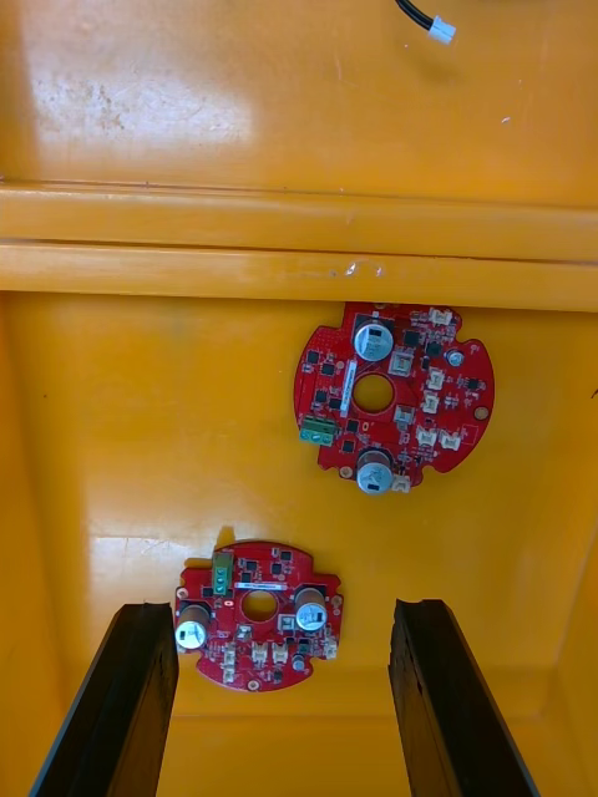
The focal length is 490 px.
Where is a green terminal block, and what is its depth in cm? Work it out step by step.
Pixel: (310, 430)
Edge pixels: (300, 429), (333, 434)
Span in pixels = √((333 - 300)² + (434 - 429)²) = 33 px
True span ≈ 1.6 cm
Depth = focal length × true span / span in pixels = 490 × 1.6 / 33 = 23.8 cm
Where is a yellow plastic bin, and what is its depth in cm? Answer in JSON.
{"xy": [168, 228], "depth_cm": 15.0}
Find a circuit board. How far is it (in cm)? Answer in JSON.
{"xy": [217, 615], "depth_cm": 26.5}
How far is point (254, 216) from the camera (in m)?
0.15
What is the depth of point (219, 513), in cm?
25.6
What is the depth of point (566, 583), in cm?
27.6
